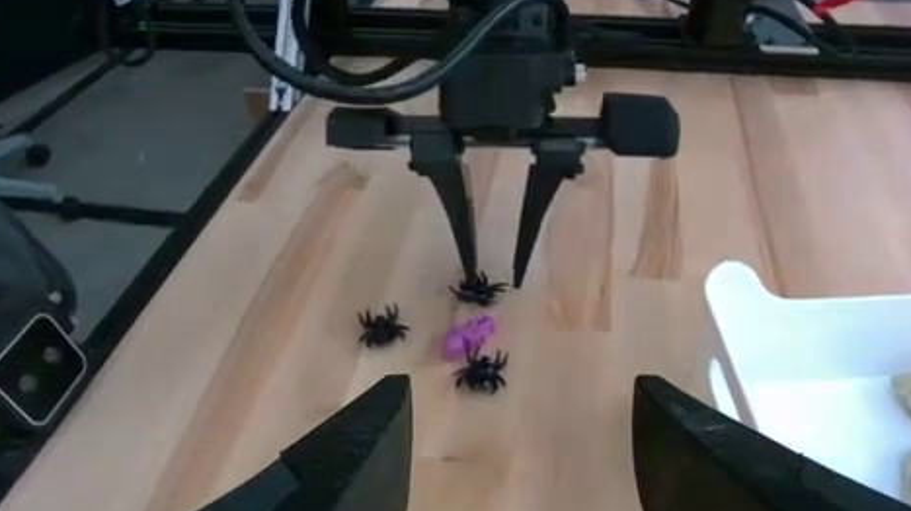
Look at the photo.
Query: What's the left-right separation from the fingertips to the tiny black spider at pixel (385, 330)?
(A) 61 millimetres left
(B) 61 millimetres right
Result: A
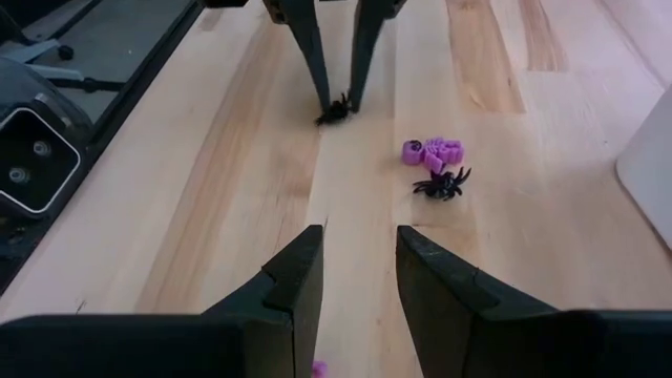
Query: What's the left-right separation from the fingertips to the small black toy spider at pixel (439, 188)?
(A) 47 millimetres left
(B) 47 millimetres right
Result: B
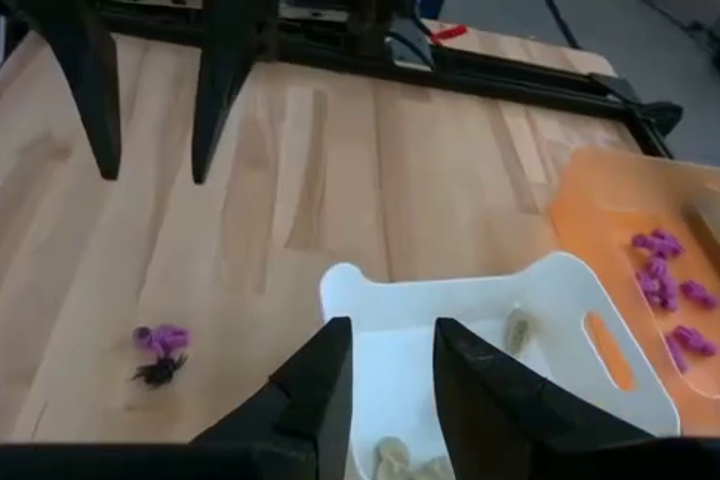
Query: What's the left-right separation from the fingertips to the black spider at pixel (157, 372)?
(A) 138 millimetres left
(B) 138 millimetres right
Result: A
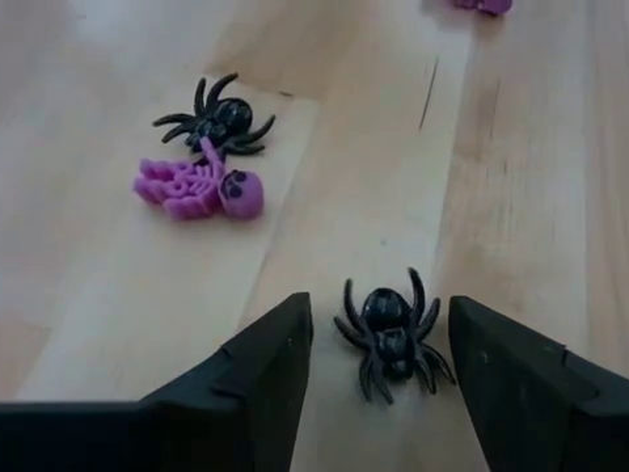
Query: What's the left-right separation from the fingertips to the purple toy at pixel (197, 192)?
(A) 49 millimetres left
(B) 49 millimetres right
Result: A
